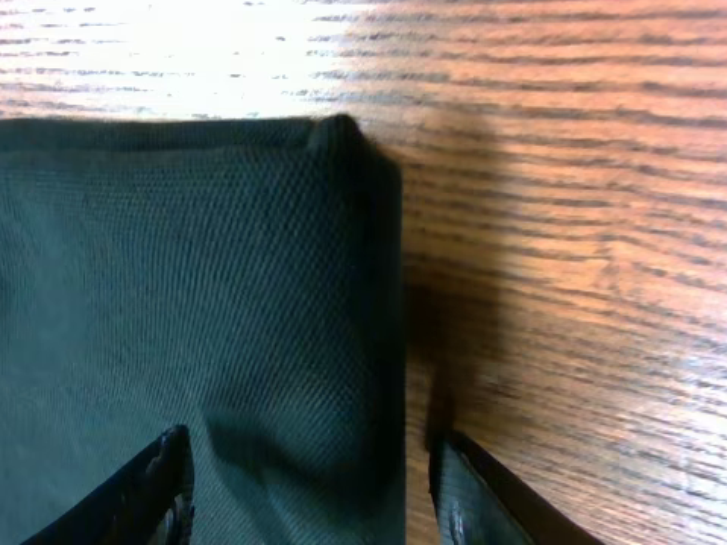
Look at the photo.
The depth at pixel (x=541, y=371) is 88 millimetres.
From the viewpoint of this photo, pixel (x=140, y=119) is 98 millimetres away.
The depth of pixel (x=352, y=280) is 80 millimetres.
The picture puts pixel (x=515, y=50) at a depth of 71 millimetres.
The distance from the camera to pixel (x=542, y=412) is 91 millimetres.
The distance from the camera to pixel (x=621, y=108) is 69 millimetres.
